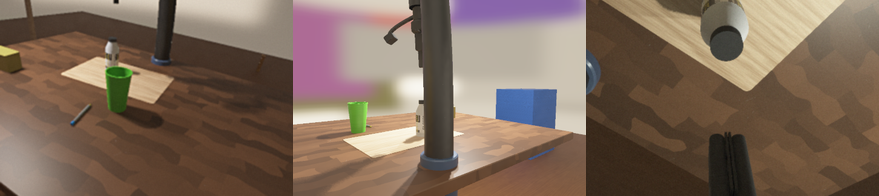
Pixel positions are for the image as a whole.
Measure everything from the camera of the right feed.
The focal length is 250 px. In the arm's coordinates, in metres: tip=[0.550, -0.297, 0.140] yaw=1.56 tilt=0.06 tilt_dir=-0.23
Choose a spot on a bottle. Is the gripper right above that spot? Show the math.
Bottle: at (723, 22)
Spot straight below the gripper: (718, 46)
Offset right in the image ~ 0.004 m
Offset up in the image ~ 0.015 m
Image right, in the arm's axes = (cos(yaw), sin(yaw)) = (cos(1.56), sin(1.56)) = (0.011, 1.000)
Image up, in the arm's axes = (-sin(yaw), cos(yaw)) = (-1.000, 0.011)
Move = offset right * image right + offset up * image up = 0.004 * (0.011, 1.000) + 0.015 * (-1.000, 0.011) = (-0.015, 0.004) m
Target = tip + move = (0.550, -0.297) + (-0.015, 0.004) = (0.535, -0.293) m
Length of the move = sqrt((-0.015)**2 + 0.004**2) = 0.016 m
Lined up (within 0.02 m)? 0.016 < 0.02, so yes
